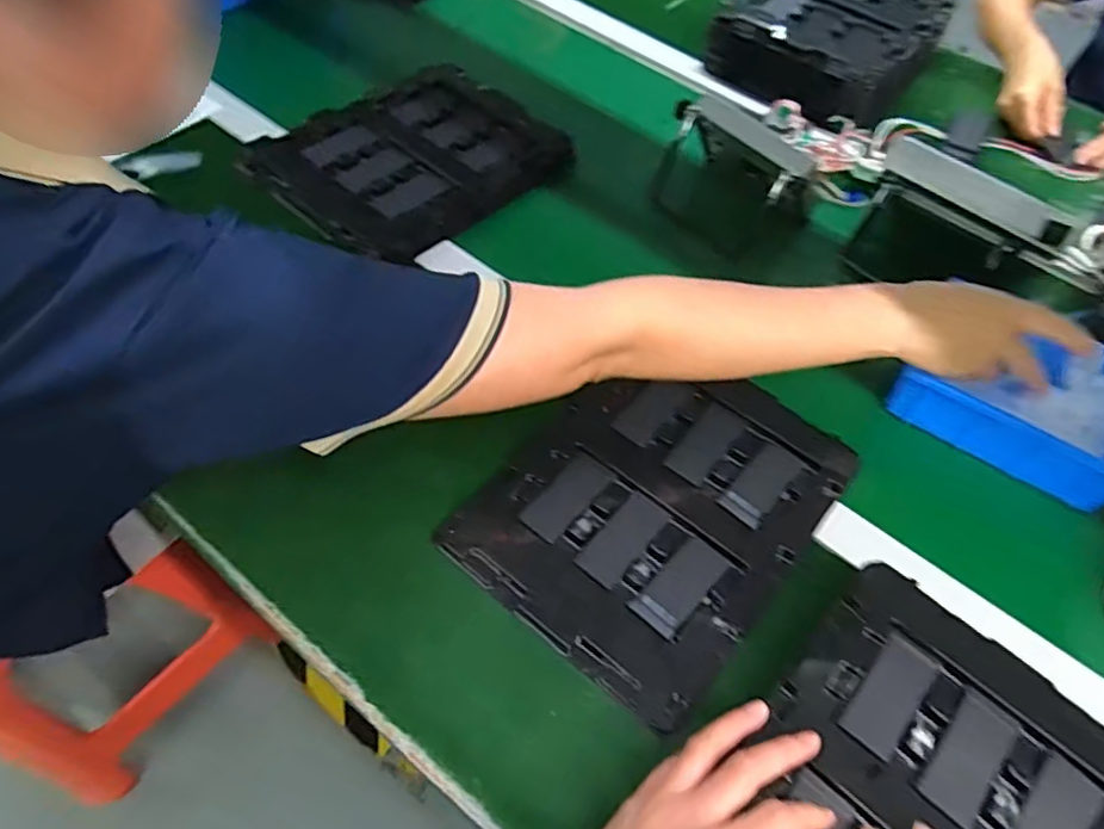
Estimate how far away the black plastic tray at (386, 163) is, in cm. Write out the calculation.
Opposite edges: (242, 165), (572, 144)
Actual size: about 35.3 cm
Size in pixels = sqrt((572 - 242)^2 + (165 - 144)^2) = 331 px
Focal length: about 690 px
Distance from the camera = focal length * actual size / size in pixels = 690 * 35.3 / 331 = 73.6 cm
